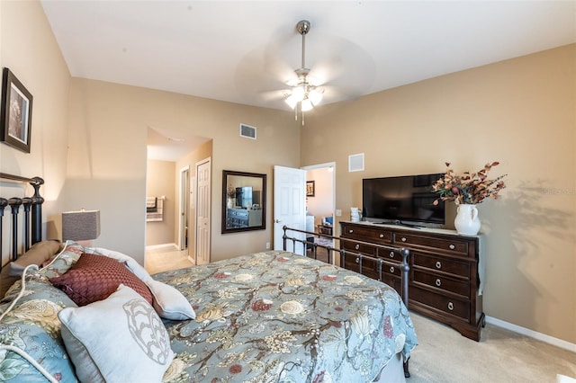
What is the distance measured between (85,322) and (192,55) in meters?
2.84

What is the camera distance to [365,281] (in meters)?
1.79

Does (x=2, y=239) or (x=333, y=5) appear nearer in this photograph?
(x=2, y=239)

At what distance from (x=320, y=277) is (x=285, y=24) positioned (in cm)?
232

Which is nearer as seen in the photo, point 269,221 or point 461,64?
point 461,64

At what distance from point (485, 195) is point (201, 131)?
13.1 ft

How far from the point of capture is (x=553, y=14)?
204 centimetres

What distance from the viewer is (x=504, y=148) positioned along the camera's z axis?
8.84 ft

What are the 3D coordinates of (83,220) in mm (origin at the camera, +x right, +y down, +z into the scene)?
(-1923, 275, 2195)

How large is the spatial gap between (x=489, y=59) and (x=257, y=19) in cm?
268

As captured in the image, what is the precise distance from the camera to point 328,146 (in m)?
4.59

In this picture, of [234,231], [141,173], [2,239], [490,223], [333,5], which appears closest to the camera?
[2,239]

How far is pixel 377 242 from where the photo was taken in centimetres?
318

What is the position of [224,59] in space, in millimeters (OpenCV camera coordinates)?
(-760, -1579, 2799)

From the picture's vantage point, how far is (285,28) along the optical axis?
2.26 metres

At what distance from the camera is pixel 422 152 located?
3.32 metres

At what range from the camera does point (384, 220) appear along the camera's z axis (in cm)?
359

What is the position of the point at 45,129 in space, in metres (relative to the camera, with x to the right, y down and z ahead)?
(-2.20, -0.57, 2.12)

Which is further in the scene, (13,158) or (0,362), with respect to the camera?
(13,158)

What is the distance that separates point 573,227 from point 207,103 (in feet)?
16.1

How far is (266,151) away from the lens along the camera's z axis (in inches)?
184

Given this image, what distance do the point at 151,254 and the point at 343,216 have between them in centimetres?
468

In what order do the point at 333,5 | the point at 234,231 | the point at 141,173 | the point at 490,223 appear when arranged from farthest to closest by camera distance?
1. the point at 234,231
2. the point at 141,173
3. the point at 490,223
4. the point at 333,5
